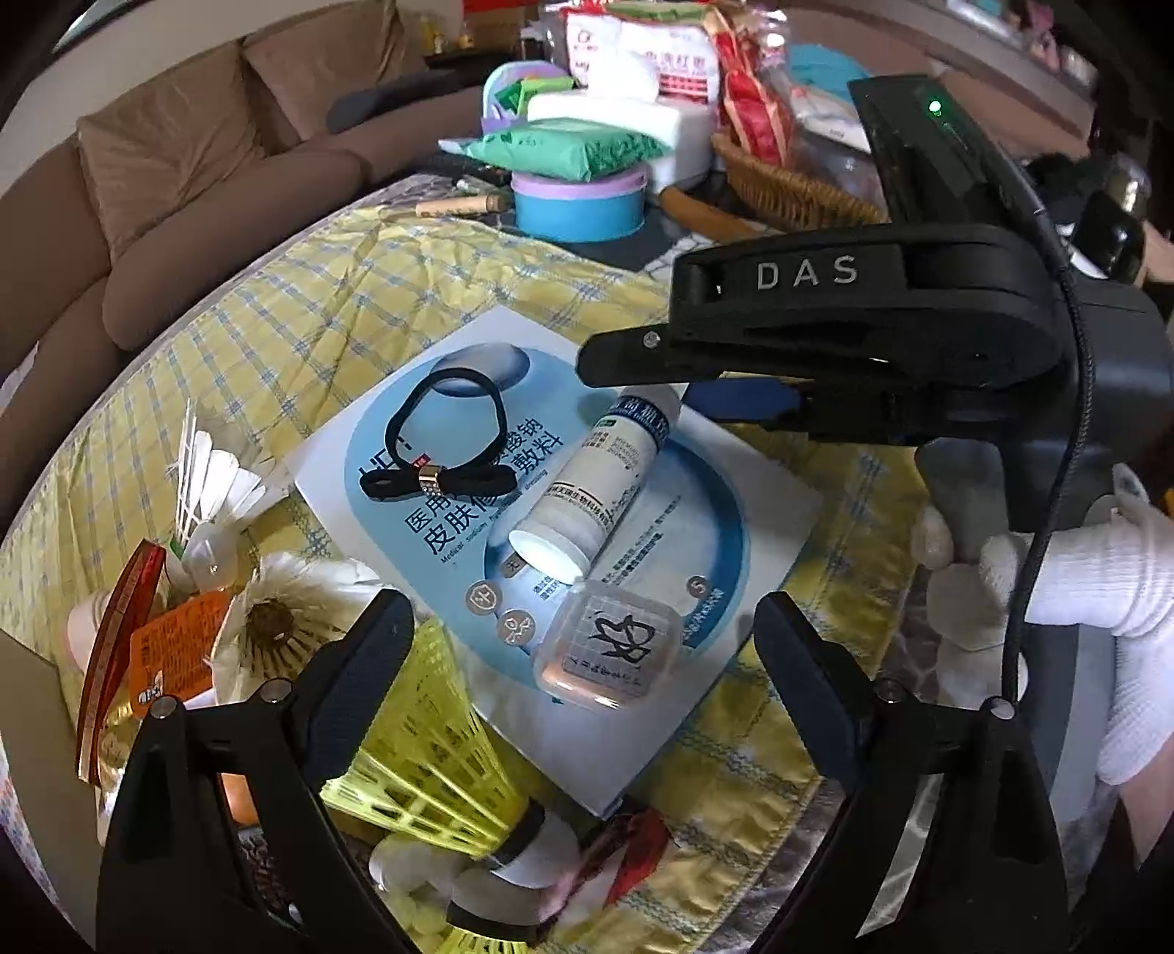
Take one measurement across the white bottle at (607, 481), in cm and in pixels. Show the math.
True size: about 2.2 cm
Edge pixels: (573, 454), (631, 499)
Size in the image = sqrt((631 - 573)^2 + (499 - 454)^2) = 73 px
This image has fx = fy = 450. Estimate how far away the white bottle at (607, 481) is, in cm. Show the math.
Distance = focal length * true size / size in the image = 450 * 2.2 / 73 = 13.6 cm
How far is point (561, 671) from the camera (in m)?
0.11
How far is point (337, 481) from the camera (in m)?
0.16
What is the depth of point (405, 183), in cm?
42.3
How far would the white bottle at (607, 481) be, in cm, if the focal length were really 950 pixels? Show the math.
Distance = focal length * true size / size in the image = 950 * 2.2 / 73 = 28.6 cm
